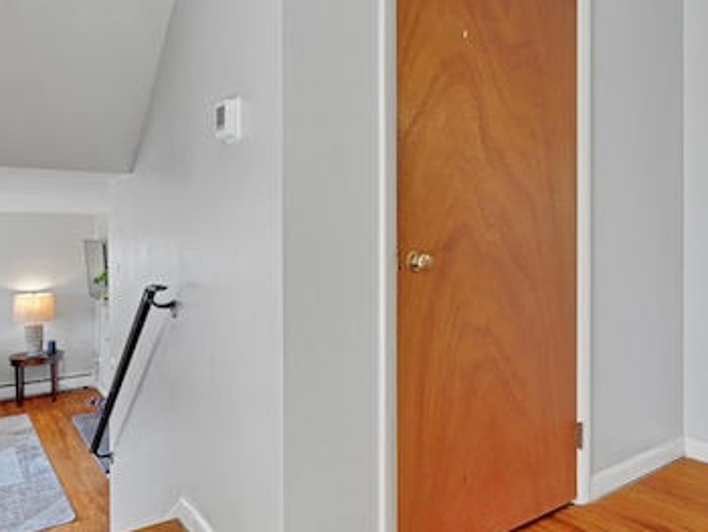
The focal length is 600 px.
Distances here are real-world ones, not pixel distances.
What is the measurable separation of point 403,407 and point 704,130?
1.83m

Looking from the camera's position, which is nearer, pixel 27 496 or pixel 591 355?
pixel 591 355

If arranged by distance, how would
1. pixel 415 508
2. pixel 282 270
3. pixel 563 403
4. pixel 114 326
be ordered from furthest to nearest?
pixel 114 326 → pixel 563 403 → pixel 415 508 → pixel 282 270

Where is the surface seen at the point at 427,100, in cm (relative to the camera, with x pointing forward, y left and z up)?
(170, -22, 48)

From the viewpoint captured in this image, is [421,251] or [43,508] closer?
[421,251]

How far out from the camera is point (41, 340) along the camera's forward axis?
8.26 metres

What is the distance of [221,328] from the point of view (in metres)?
1.90

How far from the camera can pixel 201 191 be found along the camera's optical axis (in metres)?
2.08

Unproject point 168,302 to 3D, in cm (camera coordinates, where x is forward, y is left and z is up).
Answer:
(248, 69, -13)

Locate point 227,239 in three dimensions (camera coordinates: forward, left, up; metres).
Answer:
(1.84, 0.35, 0.08)

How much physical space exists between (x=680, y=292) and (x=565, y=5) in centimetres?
134

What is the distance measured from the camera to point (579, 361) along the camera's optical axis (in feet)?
7.00

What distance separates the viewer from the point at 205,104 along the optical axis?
2035 mm

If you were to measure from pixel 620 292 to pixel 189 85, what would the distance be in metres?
1.77

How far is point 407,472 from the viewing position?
1.73 metres

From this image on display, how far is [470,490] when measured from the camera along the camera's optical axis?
6.15ft

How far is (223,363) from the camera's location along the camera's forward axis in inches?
74.5

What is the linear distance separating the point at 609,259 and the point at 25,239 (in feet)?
25.2

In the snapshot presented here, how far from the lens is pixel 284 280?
1.49 metres

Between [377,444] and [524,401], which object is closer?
[377,444]

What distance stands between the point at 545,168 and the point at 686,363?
4.06 ft

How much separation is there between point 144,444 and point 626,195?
2.37 meters

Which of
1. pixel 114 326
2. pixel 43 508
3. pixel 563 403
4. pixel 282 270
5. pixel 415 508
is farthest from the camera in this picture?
pixel 43 508
